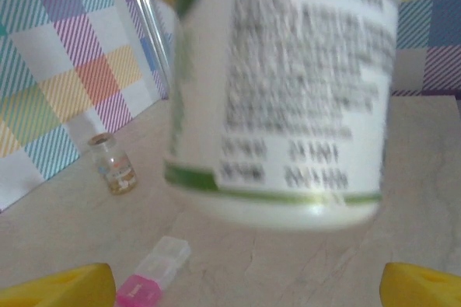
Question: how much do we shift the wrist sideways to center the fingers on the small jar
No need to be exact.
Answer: Something like 21 centimetres left.

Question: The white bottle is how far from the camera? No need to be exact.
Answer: The depth is 6 centimetres.

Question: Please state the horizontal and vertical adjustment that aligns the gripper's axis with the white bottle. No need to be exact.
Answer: Shift it 1 centimetre right and 6 centimetres up.

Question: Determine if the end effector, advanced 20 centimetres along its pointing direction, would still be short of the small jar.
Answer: Yep

